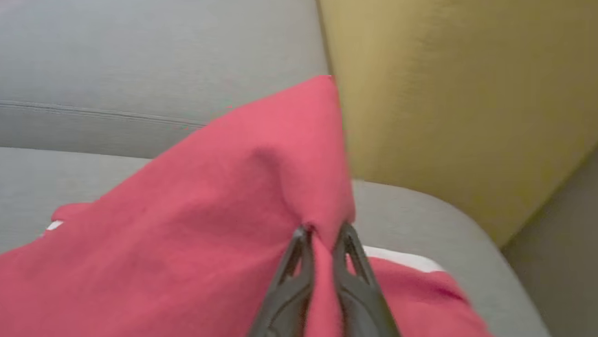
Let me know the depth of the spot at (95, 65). around 452 mm
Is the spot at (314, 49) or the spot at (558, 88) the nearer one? the spot at (558, 88)
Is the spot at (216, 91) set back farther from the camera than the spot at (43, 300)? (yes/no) yes
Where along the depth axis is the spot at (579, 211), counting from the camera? around 430 mm
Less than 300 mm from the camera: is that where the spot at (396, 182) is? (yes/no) no
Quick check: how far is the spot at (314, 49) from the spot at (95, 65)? around 333 mm
